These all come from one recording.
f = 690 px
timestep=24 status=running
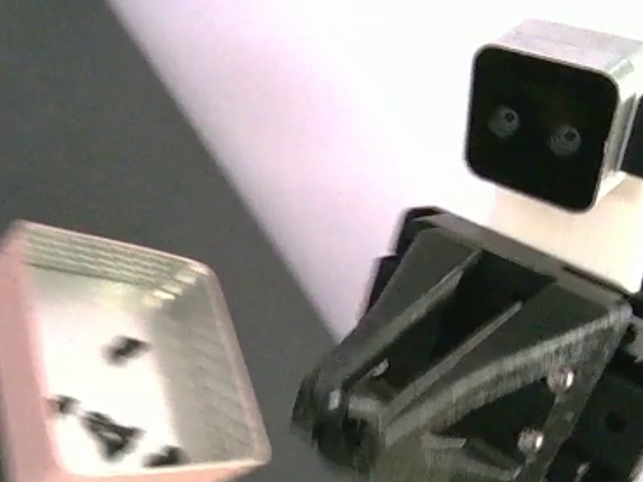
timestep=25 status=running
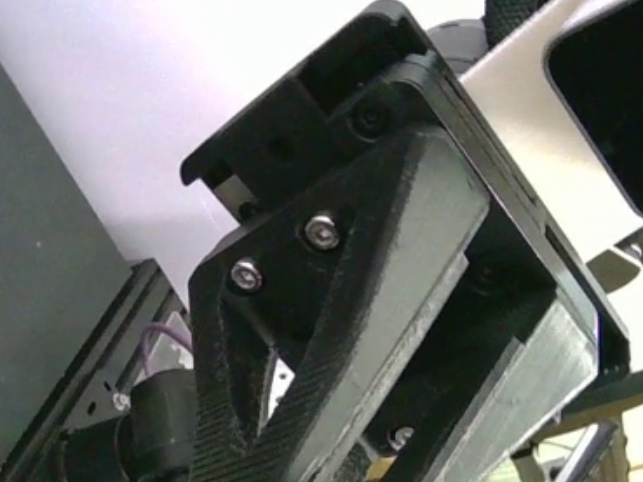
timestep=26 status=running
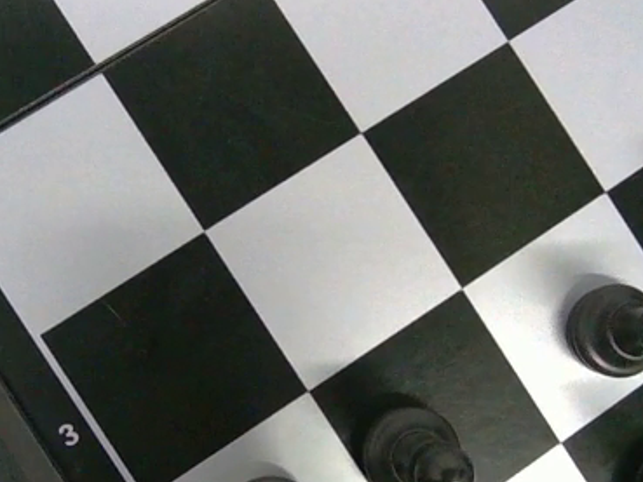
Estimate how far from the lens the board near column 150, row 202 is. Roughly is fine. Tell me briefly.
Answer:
4 inches from the camera.
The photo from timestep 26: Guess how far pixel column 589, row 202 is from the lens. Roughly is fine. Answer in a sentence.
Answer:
It's 5 inches away.
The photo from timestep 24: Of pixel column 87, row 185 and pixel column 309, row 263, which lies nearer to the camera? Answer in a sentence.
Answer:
Pixel column 87, row 185 is closest.
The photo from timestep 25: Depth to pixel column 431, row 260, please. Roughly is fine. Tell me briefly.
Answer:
Depth: 4 inches.
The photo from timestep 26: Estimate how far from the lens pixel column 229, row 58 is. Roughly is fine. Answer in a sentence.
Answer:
The depth is 5 inches.
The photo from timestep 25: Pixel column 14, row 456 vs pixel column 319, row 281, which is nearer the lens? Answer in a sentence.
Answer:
The nearer one is pixel column 319, row 281.
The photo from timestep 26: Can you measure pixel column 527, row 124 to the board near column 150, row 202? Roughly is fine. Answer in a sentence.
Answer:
They're about 3 inches apart.
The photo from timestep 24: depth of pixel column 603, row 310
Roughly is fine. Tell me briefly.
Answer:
7 inches, roughly.
